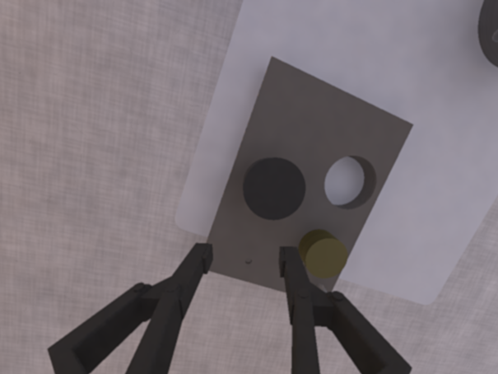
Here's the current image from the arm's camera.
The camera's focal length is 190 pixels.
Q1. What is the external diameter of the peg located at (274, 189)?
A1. around 4.8cm

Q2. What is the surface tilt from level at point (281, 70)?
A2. around 0°

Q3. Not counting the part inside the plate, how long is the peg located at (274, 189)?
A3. around 3.6cm

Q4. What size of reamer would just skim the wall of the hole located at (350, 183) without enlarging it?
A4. around 5.3cm

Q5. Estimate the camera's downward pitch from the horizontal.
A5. around 82°

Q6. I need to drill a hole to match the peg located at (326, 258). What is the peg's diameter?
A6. around 4.0cm

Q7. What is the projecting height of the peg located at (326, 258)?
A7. around 2.3cm

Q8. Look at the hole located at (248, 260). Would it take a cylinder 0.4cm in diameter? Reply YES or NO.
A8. YES

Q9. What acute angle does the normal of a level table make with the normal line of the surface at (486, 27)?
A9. around 88°

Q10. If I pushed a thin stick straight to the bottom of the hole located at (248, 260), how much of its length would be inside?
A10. around 0.4cm

